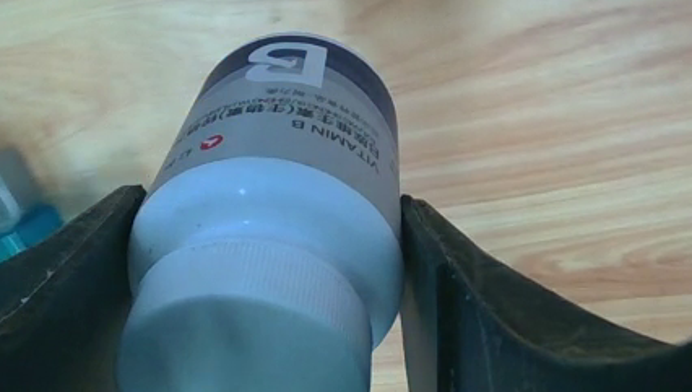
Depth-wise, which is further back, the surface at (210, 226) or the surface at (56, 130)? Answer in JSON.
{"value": "surface at (56, 130)"}

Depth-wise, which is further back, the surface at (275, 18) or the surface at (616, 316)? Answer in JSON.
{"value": "surface at (616, 316)"}

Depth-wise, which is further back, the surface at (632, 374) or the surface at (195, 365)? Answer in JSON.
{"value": "surface at (195, 365)"}

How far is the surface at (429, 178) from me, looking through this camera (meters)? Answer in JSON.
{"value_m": 0.258}

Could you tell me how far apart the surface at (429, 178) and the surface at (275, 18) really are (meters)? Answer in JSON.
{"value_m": 0.080}

